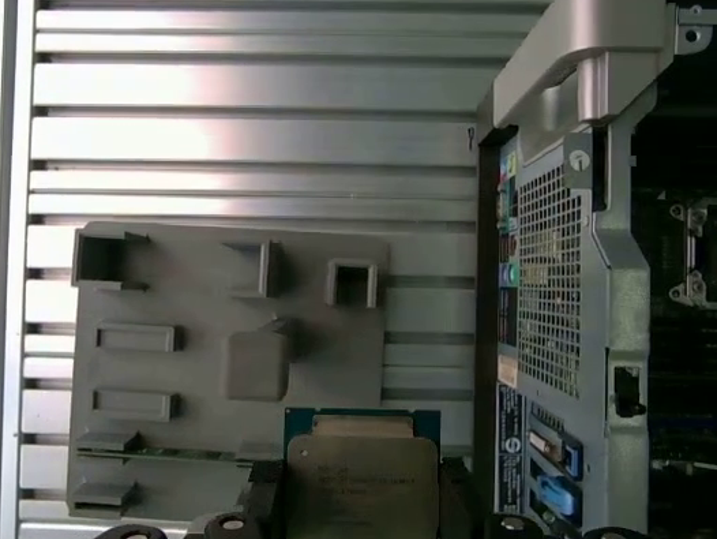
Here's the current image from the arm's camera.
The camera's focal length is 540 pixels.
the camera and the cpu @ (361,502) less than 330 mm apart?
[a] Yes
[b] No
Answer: [a] Yes
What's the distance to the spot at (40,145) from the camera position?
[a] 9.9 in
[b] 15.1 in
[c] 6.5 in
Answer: [b] 15.1 in
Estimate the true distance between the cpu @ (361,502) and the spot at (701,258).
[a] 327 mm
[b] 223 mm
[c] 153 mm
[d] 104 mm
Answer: [a] 327 mm
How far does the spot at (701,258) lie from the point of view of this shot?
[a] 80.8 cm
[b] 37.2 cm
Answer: [b] 37.2 cm
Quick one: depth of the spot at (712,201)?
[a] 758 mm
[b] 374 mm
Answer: [b] 374 mm
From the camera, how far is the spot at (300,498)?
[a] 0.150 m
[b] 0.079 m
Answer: [a] 0.150 m
